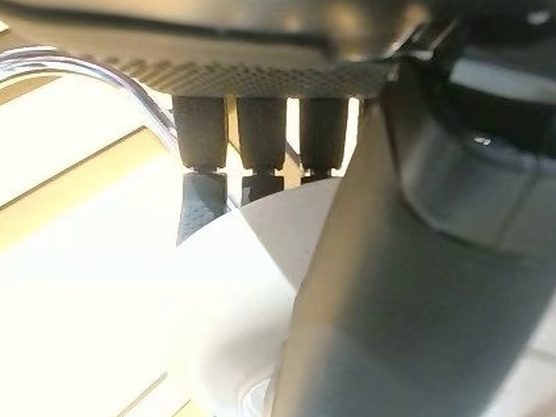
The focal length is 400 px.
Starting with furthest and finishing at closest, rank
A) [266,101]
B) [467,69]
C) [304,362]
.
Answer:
1. [266,101]
2. [304,362]
3. [467,69]

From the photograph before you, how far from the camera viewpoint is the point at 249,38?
0.184 feet

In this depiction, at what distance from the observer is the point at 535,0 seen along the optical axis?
4.5cm

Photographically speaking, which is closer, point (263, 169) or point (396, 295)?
point (396, 295)

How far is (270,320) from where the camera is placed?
0.097 meters

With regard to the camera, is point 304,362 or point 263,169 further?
point 263,169

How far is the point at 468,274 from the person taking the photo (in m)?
0.056

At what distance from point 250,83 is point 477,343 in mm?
60

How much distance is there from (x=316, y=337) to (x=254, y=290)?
2.8 centimetres

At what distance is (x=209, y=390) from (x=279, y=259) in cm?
4.5

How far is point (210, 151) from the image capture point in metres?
0.121

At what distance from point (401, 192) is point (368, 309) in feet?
0.067

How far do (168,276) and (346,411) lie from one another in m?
0.052

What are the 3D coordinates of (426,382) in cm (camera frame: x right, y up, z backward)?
(2.5, -2.9, -6.6)

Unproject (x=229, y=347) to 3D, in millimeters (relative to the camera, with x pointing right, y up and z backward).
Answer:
(-12, -35, -102)

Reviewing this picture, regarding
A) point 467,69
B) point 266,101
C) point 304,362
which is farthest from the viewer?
point 266,101

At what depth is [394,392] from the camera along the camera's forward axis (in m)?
0.069

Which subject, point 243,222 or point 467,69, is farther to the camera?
point 243,222

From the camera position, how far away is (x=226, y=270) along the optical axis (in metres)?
0.097

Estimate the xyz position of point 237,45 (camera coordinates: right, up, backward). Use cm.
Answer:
(-0.6, 2.4, -5.9)

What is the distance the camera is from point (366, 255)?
0.061 metres

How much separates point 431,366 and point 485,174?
34 mm

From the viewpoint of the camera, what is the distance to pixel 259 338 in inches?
3.93
